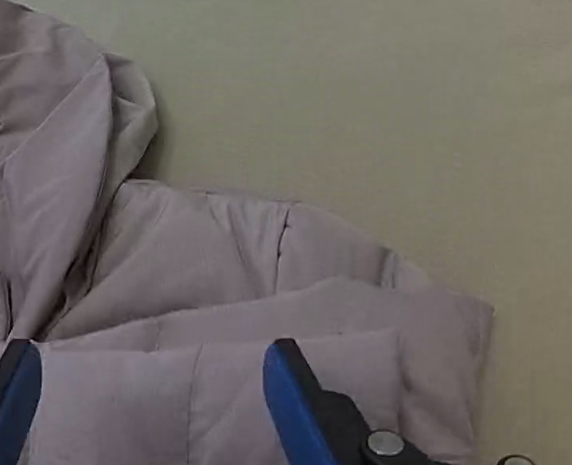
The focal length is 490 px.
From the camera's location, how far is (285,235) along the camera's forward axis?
22.2 cm

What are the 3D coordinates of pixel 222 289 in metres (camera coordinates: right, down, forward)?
(-0.028, 0.025, 0.213)

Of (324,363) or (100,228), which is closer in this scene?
(324,363)

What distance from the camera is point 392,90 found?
319mm

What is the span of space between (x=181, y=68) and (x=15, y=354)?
0.331m

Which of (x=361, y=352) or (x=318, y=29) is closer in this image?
(x=361, y=352)

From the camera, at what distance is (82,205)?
230 mm

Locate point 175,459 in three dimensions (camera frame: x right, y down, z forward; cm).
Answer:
(-3.2, 7.3, 14.2)

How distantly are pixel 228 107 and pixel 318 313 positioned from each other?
0.200m

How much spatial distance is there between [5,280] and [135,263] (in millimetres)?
86

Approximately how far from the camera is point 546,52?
0.320 metres

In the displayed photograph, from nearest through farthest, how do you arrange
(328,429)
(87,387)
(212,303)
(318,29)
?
(328,429)
(87,387)
(212,303)
(318,29)

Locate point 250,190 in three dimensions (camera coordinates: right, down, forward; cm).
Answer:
(-2.1, -2.4, 28.8)

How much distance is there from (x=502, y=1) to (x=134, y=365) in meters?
0.407

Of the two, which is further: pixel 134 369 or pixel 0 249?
pixel 0 249

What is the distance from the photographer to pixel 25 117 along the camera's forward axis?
0.910 feet

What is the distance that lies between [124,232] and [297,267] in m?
0.088

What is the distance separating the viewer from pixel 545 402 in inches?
7.32

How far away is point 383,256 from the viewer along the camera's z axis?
0.221m

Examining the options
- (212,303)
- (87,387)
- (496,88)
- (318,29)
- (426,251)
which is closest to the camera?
(87,387)

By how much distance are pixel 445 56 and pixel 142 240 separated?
0.254 metres

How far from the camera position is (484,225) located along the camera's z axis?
24.6 cm

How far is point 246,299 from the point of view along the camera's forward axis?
21.0 centimetres
